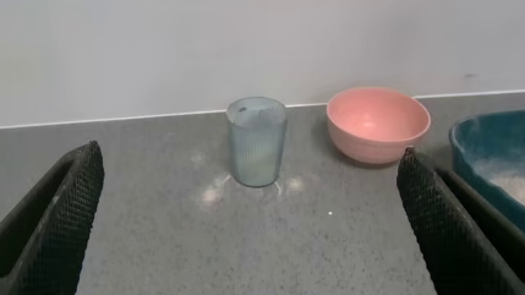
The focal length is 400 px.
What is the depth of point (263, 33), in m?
0.659
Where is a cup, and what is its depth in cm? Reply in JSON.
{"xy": [256, 141], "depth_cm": 50.5}
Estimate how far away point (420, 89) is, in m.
0.731
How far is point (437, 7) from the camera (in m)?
0.640
